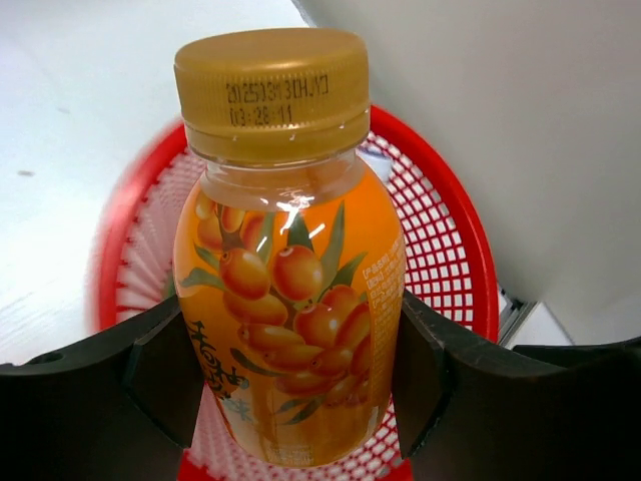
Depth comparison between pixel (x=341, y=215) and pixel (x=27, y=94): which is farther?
Pixel (x=27, y=94).
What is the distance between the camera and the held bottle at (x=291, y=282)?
3.2 in.
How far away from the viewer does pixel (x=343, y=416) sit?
4.1 in.
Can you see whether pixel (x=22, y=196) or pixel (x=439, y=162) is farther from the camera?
Pixel (x=22, y=196).
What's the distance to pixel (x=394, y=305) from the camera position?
3.9 in.
